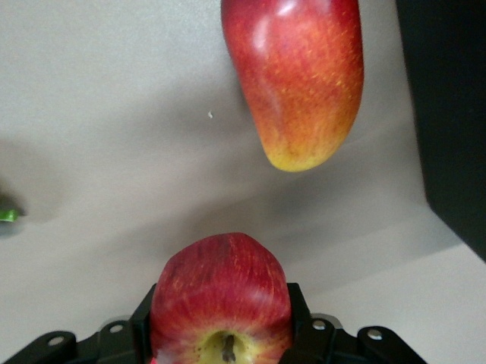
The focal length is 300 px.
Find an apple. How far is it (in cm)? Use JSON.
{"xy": [220, 309], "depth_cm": 11.3}
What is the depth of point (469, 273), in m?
0.25
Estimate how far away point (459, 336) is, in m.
0.29
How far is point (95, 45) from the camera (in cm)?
16.5
